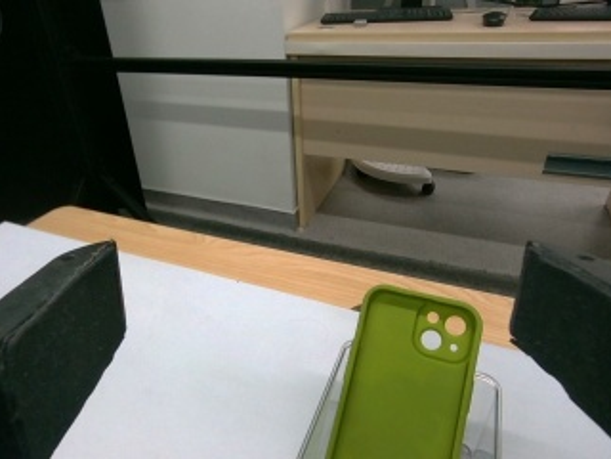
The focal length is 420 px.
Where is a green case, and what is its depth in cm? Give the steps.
Location: (405, 396)
Edge pixels: (347, 369), (470, 396)
Size in the image = sqrt((470 - 347)**2 + (396 - 369)**2) = 126 px
Real size ~ 7.5 cm
Distance from the camera = focal length * real size / size in the image = 420 * 7.5 / 126 = 25.0 cm
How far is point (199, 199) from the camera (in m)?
1.866
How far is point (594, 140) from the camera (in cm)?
114.4
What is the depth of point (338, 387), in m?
0.270
